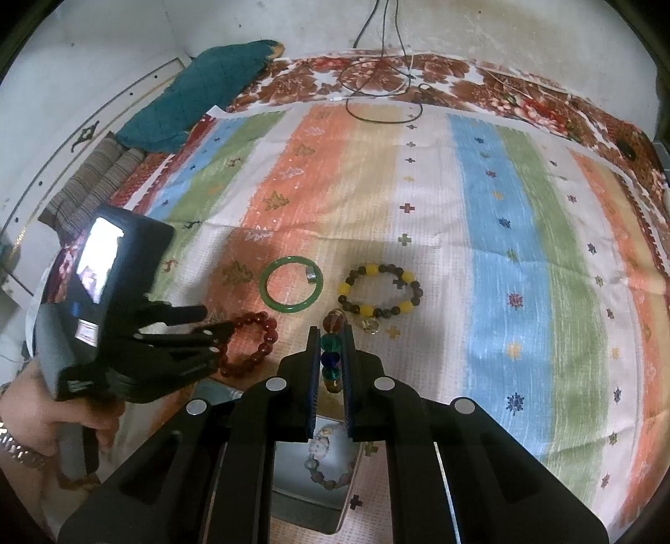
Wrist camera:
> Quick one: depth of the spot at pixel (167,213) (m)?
0.405
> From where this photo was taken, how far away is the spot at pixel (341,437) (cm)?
19.6
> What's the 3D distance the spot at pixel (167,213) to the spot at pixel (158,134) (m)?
0.402
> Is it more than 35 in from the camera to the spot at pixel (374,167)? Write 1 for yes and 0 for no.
0
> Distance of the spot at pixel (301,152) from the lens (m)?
0.426
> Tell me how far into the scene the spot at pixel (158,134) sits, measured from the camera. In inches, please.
21.8
